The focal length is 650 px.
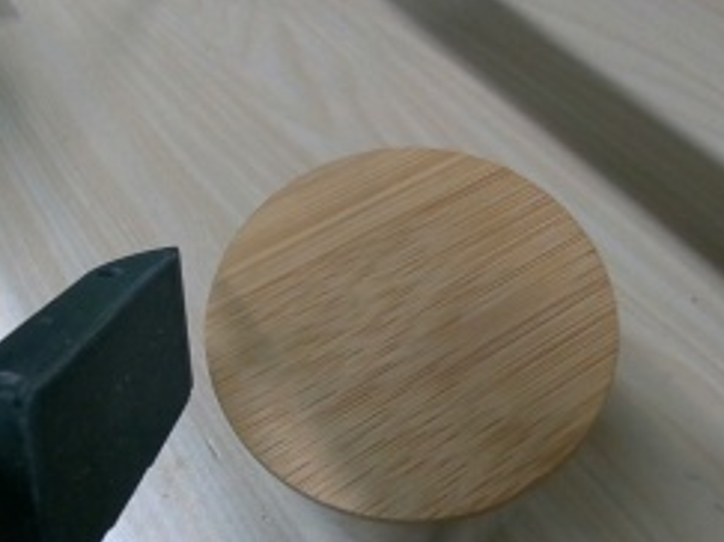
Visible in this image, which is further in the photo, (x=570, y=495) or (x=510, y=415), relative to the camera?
(x=570, y=495)

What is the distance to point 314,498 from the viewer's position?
9.3cm

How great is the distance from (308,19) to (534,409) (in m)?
0.23

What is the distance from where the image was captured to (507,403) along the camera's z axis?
0.317 ft

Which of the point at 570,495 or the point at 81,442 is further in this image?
the point at 570,495

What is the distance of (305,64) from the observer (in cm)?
26.2

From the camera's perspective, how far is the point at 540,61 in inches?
10.14

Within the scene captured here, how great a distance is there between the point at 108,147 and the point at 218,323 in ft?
0.54

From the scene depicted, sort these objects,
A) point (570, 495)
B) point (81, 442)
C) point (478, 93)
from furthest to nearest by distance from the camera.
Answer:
point (478, 93) → point (570, 495) → point (81, 442)

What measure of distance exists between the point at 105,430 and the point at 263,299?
0.04 meters

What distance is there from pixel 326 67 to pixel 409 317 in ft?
0.60

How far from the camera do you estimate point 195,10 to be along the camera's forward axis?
0.929ft

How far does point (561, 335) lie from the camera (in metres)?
0.10

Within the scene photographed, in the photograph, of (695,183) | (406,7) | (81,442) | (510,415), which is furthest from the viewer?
(406,7)

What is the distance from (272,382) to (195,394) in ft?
0.33

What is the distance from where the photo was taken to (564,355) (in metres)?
0.10

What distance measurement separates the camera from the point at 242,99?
0.25 m

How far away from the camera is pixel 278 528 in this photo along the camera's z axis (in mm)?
174

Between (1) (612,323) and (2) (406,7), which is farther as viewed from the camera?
(2) (406,7)

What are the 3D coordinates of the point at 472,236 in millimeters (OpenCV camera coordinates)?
(19, -6, 112)

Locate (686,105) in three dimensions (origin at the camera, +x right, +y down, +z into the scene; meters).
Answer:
(0.127, -0.065, 0.242)

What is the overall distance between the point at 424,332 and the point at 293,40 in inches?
7.97

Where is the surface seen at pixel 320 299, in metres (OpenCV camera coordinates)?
(-0.007, 0.005, 0.107)
